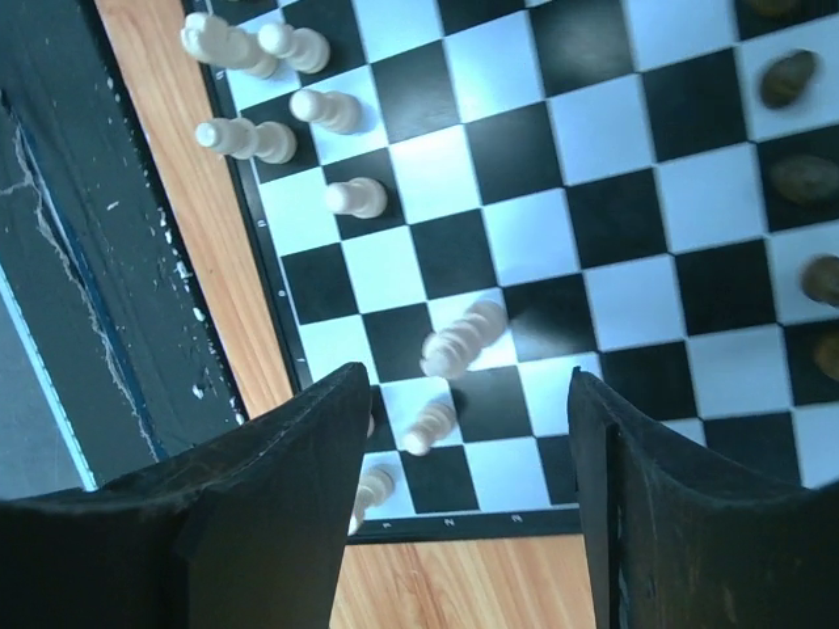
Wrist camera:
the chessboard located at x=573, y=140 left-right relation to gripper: right
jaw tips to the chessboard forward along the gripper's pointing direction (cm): 9.4
